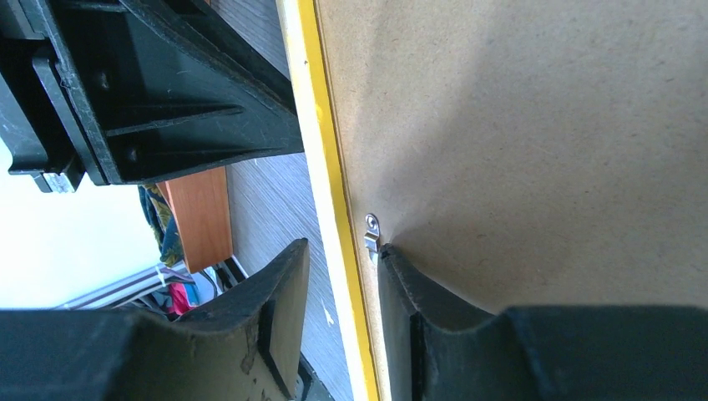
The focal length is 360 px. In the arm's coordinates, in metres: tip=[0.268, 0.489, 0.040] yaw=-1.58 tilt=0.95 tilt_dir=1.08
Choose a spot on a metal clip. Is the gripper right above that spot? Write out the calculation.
Metal clip: at (371, 230)
Where the gripper would land: (368, 237)
Error right in the picture ≈ 0.002 m
Error up in the picture ≈ 0.005 m
Picture right, in the arm's axes = (cos(yaw), sin(yaw)) = (cos(-1.58), sin(-1.58)) = (-0.009, -1.000)
Picture up, in the arm's axes = (-sin(yaw), cos(yaw)) = (1.000, -0.009)
Move = error right × picture right + error up × picture up = 0.002 × (-0.009, -1.000) + 0.005 × (1.000, -0.009) = (0.005, -0.002) m
Target = tip + move = (0.268, 0.489) + (0.005, -0.002) = (0.273, 0.487) m
Distance to move = √(0.005² + (-0.002)²) = 0.005 m
Lined up (within 0.02 m)? 0.005 < 0.02, so yes
